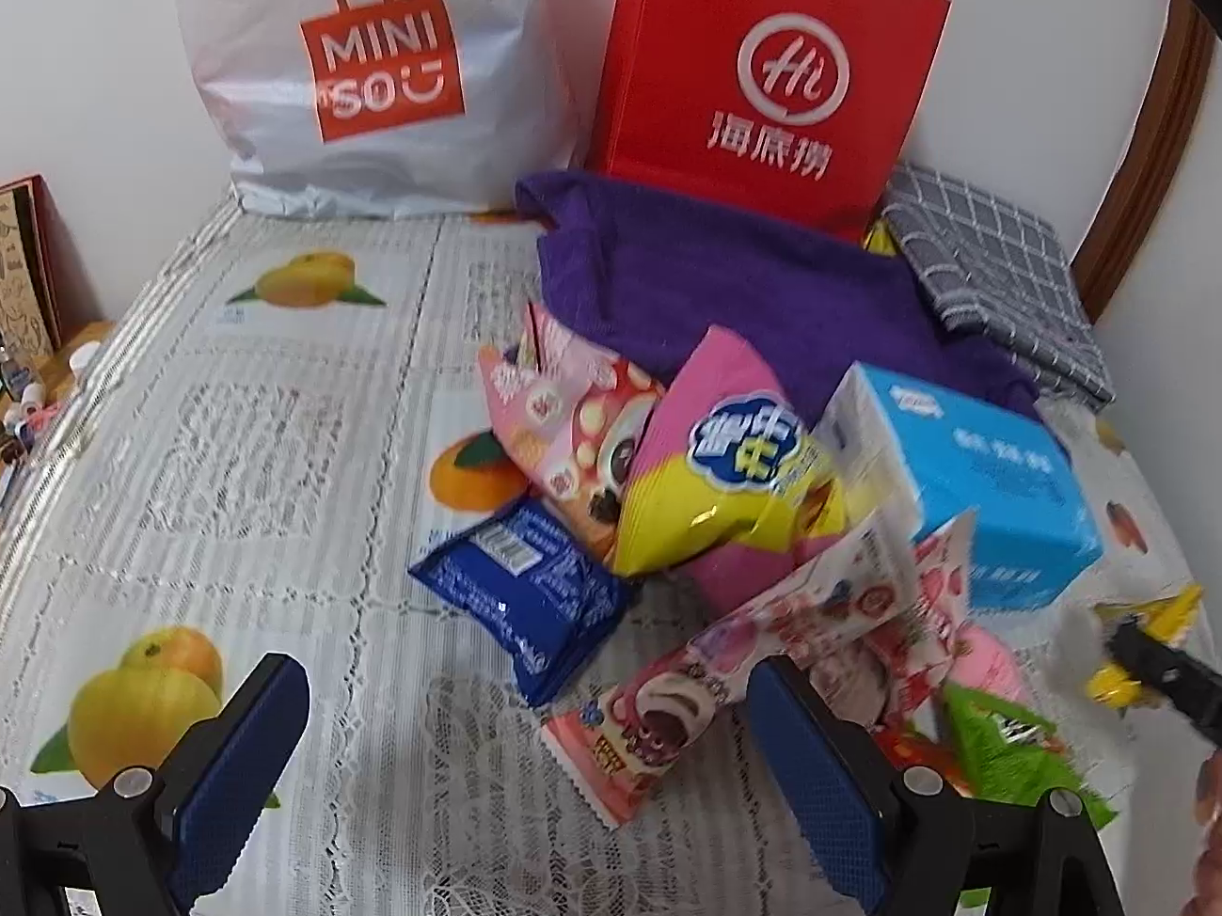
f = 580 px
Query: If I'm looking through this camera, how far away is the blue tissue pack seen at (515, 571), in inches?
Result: 7.1 in
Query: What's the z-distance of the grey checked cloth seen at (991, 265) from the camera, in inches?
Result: 15.4 in
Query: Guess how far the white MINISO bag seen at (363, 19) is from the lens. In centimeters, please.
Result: 23.6 cm
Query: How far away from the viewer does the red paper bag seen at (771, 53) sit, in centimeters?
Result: 27.2 cm
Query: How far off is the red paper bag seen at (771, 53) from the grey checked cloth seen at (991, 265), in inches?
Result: 12.5 in
